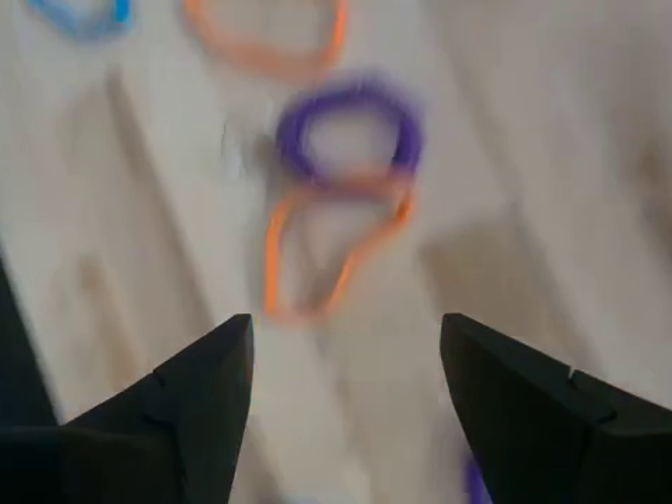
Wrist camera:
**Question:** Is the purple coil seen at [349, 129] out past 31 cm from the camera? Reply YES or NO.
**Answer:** NO.

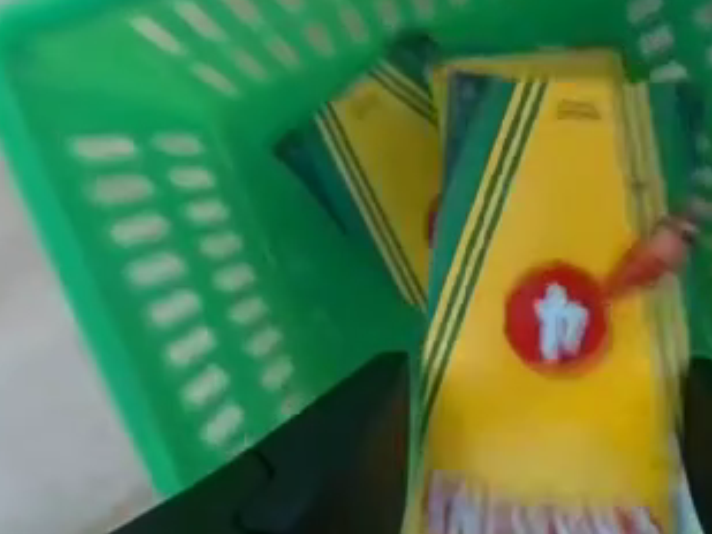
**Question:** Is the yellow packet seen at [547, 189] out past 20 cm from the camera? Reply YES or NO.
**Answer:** NO.

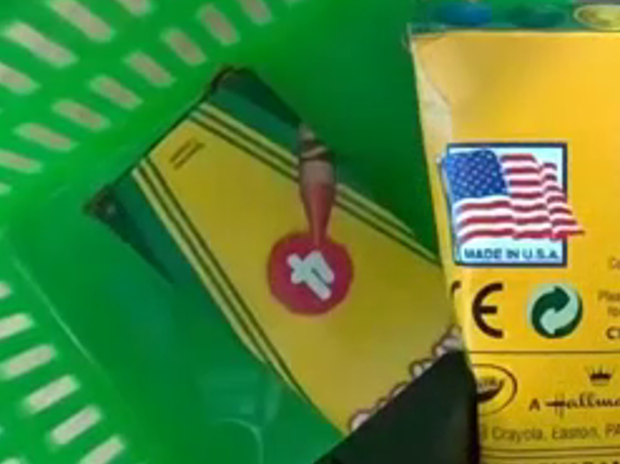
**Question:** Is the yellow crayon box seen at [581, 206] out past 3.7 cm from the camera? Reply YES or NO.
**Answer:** YES.

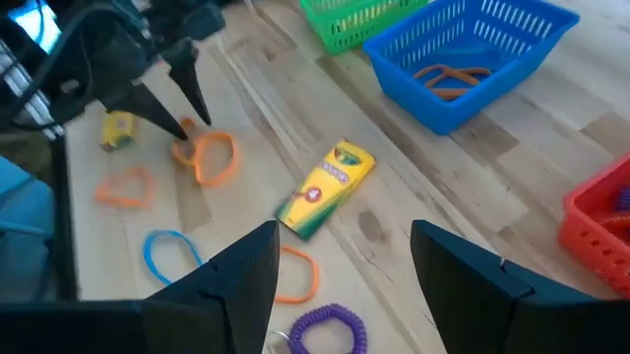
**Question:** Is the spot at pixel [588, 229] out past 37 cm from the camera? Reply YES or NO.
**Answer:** NO.

